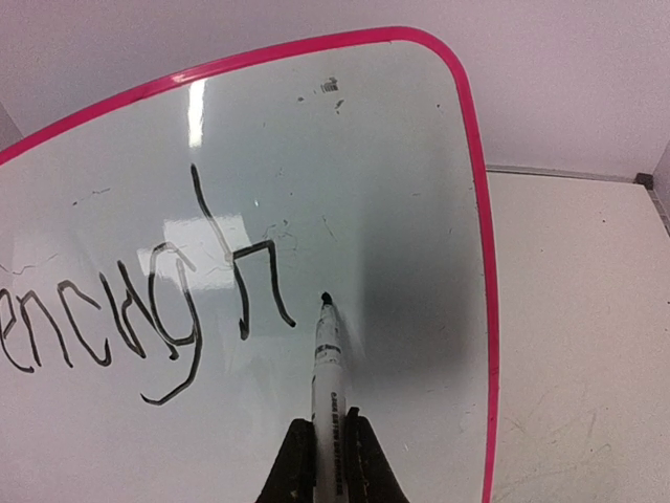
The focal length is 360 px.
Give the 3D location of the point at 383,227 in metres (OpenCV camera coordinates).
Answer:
(0.020, -0.009, 0.128)

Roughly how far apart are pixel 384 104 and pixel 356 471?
0.364 ft

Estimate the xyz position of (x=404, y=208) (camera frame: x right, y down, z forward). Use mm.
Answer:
(28, -16, 127)

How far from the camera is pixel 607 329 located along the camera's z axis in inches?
10.69

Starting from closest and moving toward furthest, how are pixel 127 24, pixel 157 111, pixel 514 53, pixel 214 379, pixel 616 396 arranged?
pixel 157 111, pixel 214 379, pixel 616 396, pixel 514 53, pixel 127 24

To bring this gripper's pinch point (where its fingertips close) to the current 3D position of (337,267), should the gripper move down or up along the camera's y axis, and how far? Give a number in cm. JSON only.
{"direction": "up", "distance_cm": 4.6}

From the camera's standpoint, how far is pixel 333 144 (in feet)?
0.393

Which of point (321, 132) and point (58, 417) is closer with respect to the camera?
point (321, 132)

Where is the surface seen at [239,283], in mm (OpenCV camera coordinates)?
(-32, 11, 130)

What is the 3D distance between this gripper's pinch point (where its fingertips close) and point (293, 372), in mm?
49

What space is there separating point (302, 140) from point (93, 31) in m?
0.495

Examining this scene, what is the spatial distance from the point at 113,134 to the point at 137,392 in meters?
0.110

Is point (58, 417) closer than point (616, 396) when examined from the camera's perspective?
Yes

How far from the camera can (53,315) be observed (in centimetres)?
12.9

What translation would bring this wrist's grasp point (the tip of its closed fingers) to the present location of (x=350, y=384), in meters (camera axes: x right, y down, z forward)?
(0.008, 0.003, 0.050)

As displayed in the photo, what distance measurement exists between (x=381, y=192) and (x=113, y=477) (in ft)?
0.682

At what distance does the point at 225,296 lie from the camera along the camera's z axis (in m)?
0.131

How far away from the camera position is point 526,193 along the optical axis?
39.4cm

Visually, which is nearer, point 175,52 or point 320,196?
point 320,196

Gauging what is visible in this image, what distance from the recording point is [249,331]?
135mm

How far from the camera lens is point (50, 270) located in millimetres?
124

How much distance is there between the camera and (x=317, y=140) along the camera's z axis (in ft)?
0.391

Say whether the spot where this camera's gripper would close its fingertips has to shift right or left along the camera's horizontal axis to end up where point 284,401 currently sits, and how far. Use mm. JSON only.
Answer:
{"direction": "left", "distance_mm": 20}

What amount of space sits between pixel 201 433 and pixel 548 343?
293 millimetres

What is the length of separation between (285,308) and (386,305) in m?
0.039

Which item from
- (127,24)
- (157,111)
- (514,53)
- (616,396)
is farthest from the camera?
(127,24)

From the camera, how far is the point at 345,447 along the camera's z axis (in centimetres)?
7.6
